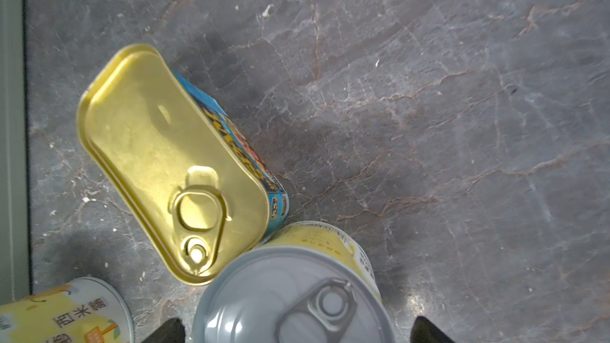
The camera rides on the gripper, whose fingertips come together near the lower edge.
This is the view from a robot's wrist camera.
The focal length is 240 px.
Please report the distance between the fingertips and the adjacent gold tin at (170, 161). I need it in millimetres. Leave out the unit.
86
